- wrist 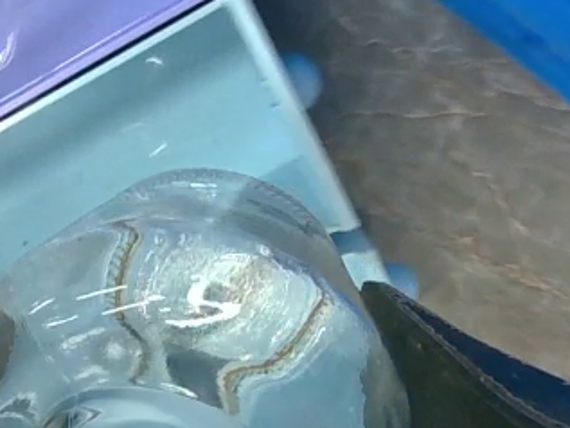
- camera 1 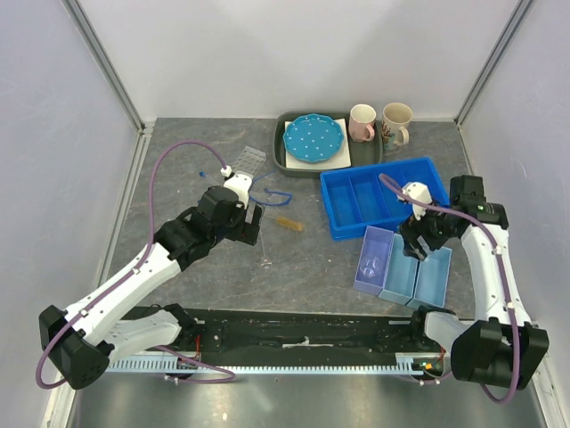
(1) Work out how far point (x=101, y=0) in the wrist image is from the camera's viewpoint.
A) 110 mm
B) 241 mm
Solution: B) 241 mm
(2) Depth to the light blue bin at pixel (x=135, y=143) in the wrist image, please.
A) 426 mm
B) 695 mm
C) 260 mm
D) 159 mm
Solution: C) 260 mm
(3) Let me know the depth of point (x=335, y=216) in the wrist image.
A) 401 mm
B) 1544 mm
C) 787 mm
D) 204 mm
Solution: D) 204 mm
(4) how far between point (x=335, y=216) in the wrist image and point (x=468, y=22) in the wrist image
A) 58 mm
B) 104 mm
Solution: B) 104 mm
